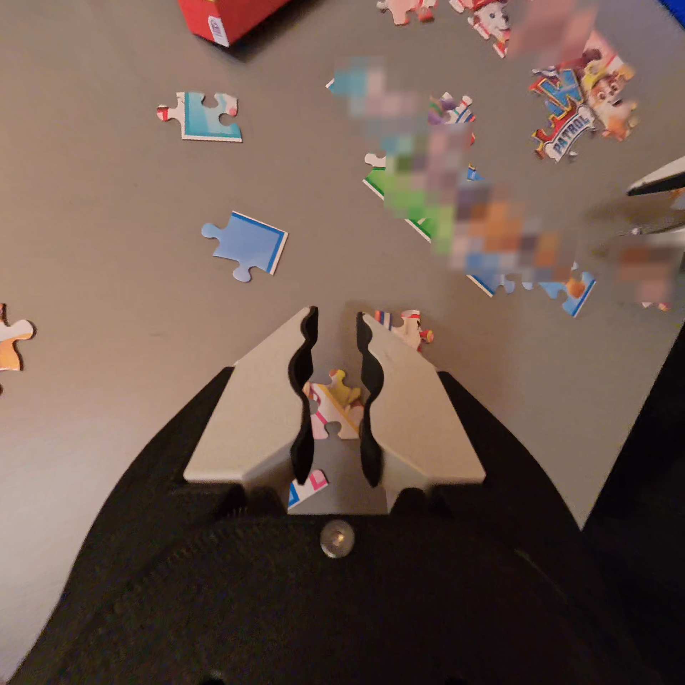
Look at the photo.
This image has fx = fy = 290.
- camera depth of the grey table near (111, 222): 0.172 metres
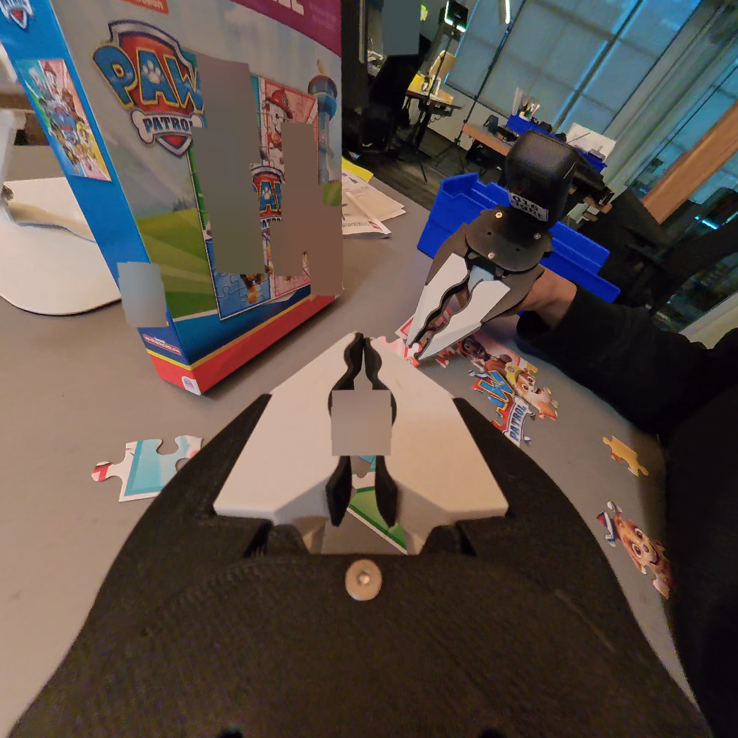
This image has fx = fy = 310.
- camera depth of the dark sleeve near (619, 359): 0.363 metres
